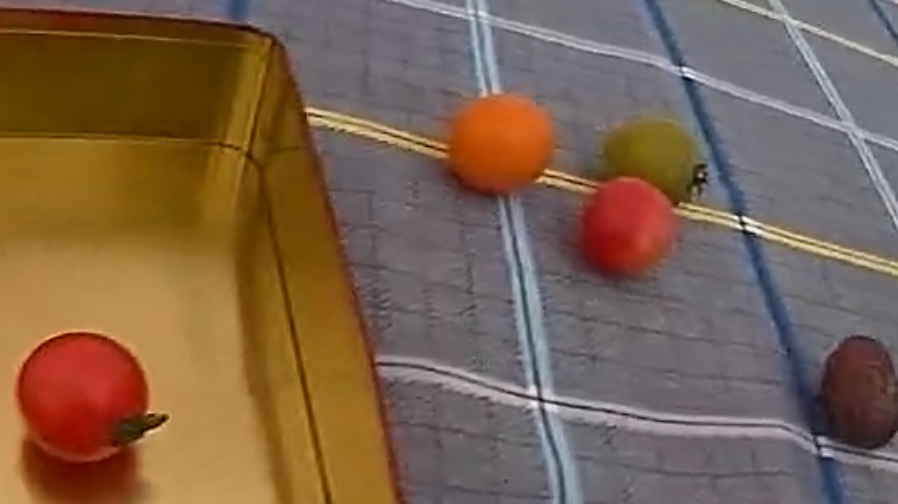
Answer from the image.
Would shoving the red tomato at column 82, row 394 rightward bring it closer to the middle of the picture?
yes
Where would you grab the red tomato at column 82, row 394, its right or left side, to pull it out toward the nearest side edge of the image?
left
